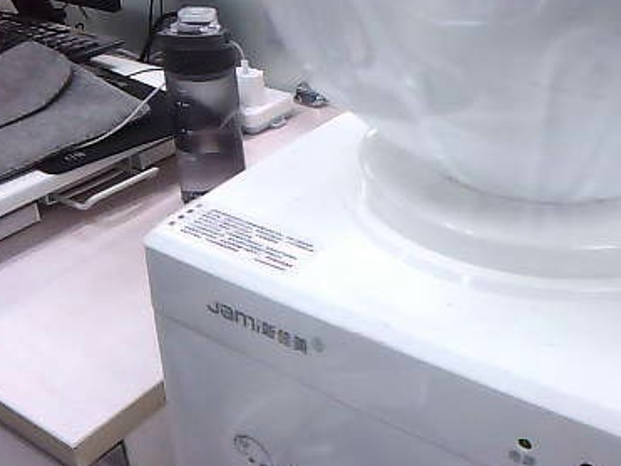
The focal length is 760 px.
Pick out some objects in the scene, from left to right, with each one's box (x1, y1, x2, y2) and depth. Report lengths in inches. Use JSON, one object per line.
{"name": "dark water bottle", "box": [156, 7, 244, 203], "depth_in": 28.9}
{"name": "white power strip", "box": [238, 60, 293, 134], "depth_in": 39.4}

